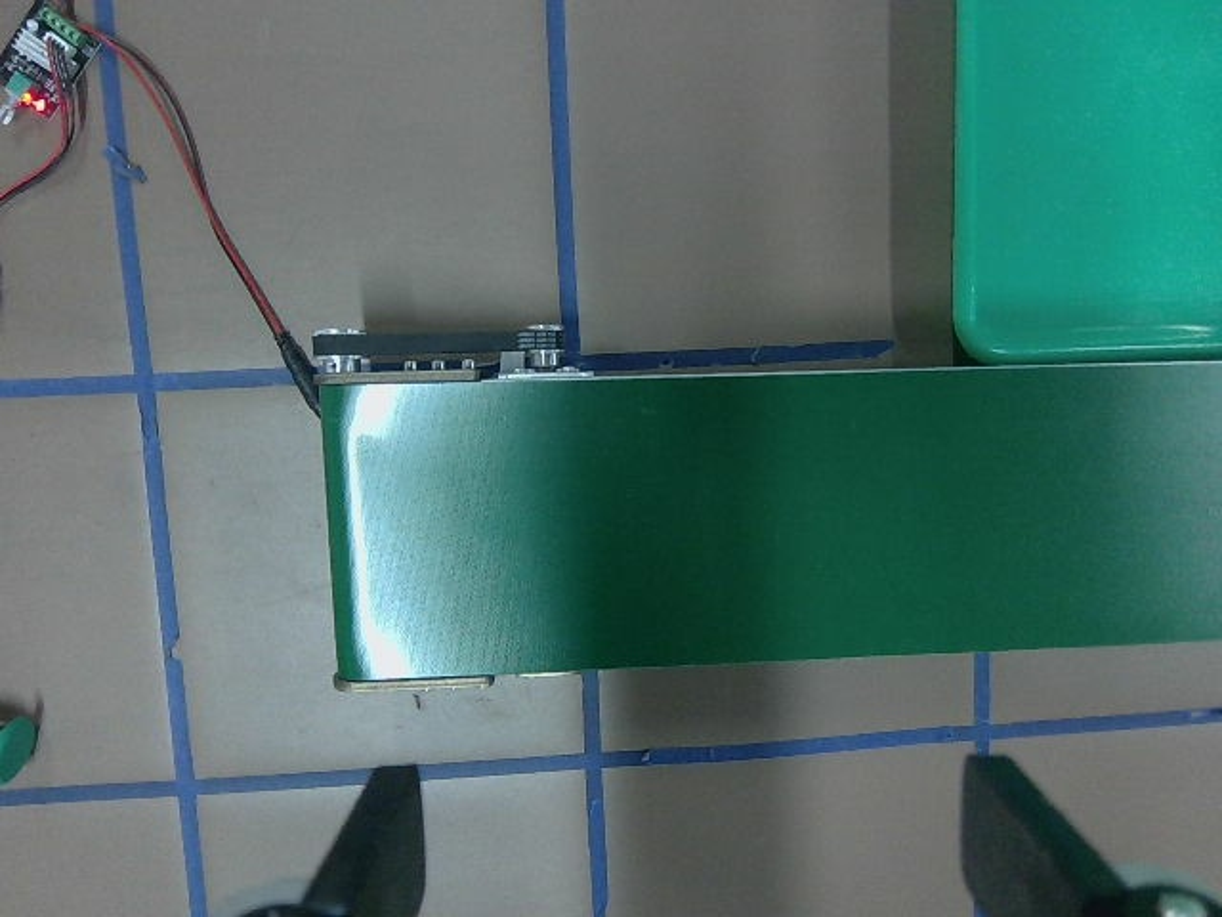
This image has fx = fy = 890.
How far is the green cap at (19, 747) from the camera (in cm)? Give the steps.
Actual size ≈ 3.2 cm
Endpoints: (19, 717), (19, 770)
Size in pixels = 770 - 717 = 53 px
Depth = focal length * actual size / size in pixels = 890 * 3.2 / 53 = 53.7 cm
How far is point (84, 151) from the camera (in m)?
0.479
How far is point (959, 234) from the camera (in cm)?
48.8
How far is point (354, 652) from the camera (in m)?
0.442
